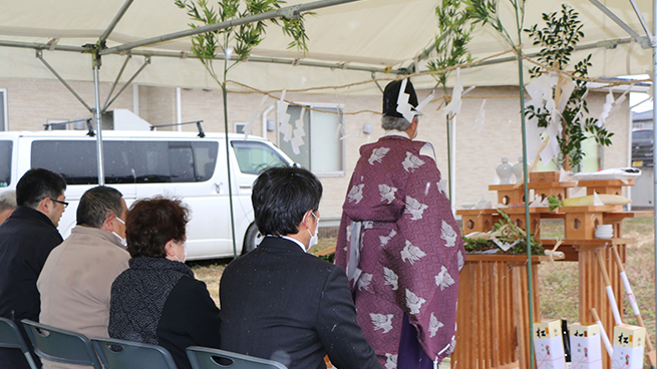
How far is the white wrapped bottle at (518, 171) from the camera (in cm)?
439.1
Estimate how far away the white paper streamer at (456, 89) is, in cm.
319.5
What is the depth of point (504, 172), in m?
4.430
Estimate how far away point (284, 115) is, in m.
5.055
